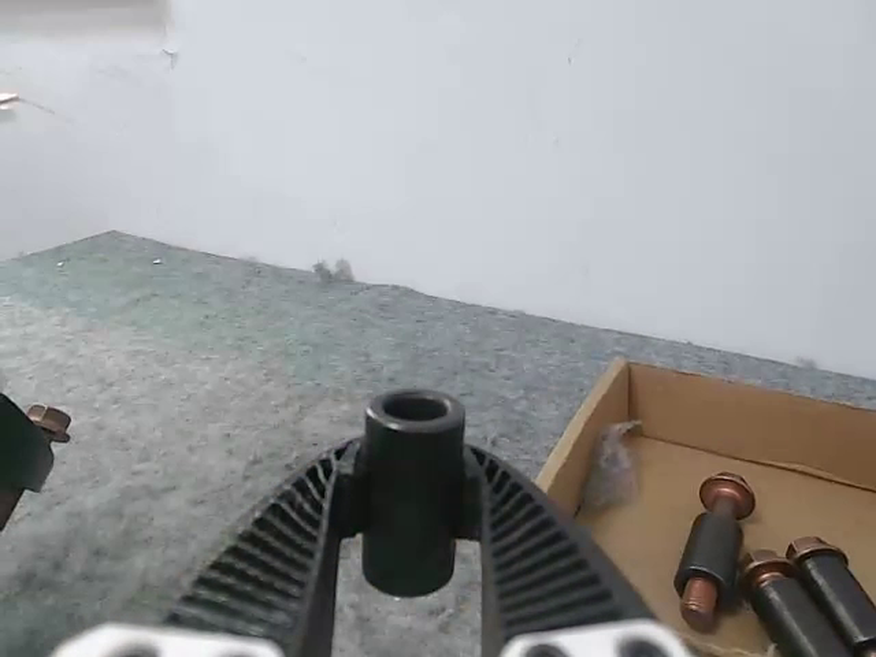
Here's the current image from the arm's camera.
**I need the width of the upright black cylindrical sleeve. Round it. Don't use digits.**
two centimetres

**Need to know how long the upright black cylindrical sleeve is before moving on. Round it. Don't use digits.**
four centimetres

